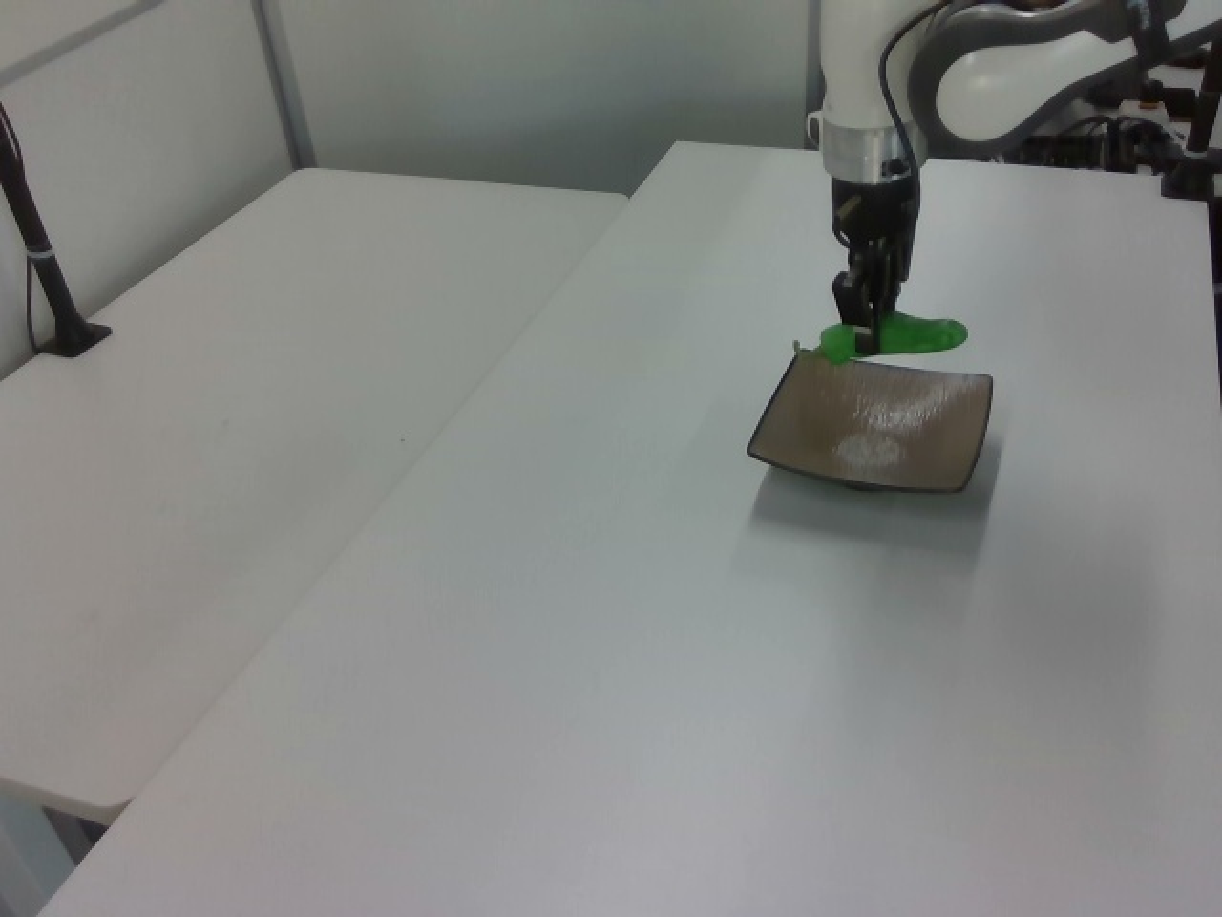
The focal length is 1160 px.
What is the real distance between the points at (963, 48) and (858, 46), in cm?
11.2
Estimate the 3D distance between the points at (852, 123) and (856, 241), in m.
0.111
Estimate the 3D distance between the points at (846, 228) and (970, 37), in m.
0.230
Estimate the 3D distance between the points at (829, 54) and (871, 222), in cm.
14.9
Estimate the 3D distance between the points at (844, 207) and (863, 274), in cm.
6.8
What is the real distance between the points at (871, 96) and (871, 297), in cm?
19.4
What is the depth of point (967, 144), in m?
0.858
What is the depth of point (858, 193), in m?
1.006
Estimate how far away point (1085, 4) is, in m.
0.802
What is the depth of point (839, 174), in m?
0.994
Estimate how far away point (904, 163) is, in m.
0.973
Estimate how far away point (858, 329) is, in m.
1.089
